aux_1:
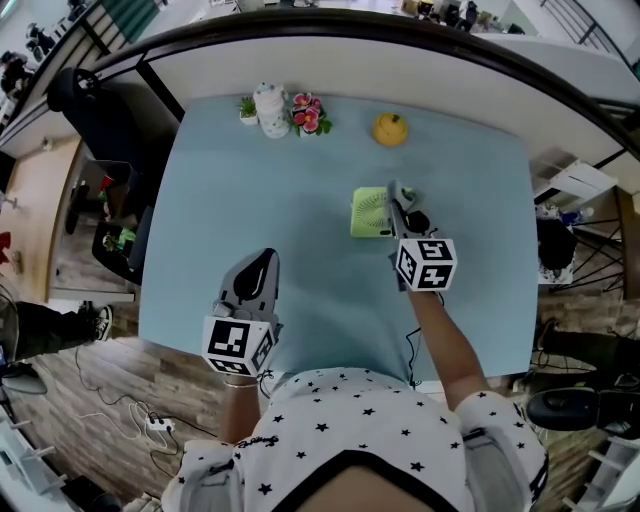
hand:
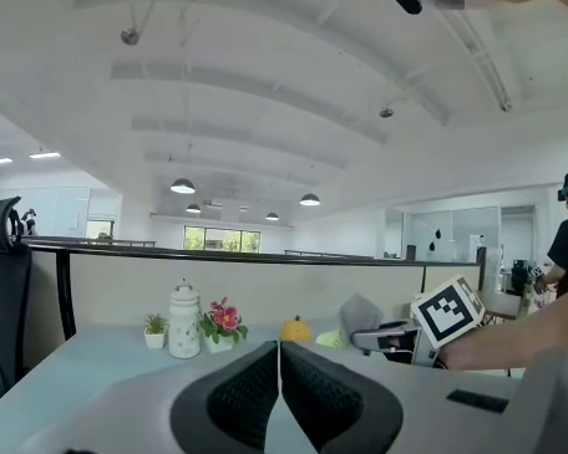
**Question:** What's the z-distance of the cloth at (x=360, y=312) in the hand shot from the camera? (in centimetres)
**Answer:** 28 centimetres

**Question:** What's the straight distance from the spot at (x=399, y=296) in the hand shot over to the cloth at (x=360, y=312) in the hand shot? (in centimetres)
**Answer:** 89 centimetres

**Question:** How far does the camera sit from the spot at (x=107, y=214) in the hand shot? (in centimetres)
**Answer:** 356 centimetres

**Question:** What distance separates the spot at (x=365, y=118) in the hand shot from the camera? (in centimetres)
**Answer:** 341 centimetres

